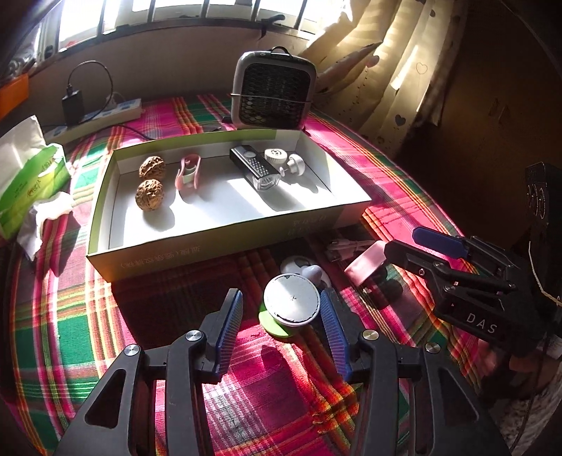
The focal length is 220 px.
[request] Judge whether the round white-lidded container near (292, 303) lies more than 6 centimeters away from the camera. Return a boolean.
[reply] true
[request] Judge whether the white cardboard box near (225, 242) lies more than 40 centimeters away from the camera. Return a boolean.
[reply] false
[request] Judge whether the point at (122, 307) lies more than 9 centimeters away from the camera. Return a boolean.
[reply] true
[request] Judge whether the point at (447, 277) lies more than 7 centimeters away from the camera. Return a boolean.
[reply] true
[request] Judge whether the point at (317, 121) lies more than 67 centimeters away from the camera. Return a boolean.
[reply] false
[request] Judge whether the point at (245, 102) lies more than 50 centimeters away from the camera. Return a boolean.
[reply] false
